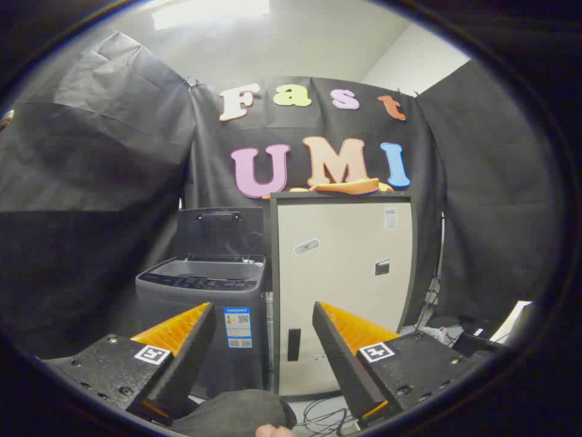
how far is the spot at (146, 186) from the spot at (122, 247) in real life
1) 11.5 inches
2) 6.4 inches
1
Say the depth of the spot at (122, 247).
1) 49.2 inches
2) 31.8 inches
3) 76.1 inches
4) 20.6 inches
4
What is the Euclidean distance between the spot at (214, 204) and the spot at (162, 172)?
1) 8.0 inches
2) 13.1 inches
2
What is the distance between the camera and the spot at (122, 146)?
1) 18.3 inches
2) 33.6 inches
1
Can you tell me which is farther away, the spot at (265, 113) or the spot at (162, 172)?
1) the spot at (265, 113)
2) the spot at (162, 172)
1
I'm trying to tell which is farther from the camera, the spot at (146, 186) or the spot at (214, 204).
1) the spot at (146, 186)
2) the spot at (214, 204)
2
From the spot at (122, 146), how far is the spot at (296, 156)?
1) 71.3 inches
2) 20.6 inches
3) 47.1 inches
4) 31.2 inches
4
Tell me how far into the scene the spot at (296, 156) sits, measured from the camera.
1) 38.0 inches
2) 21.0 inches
1
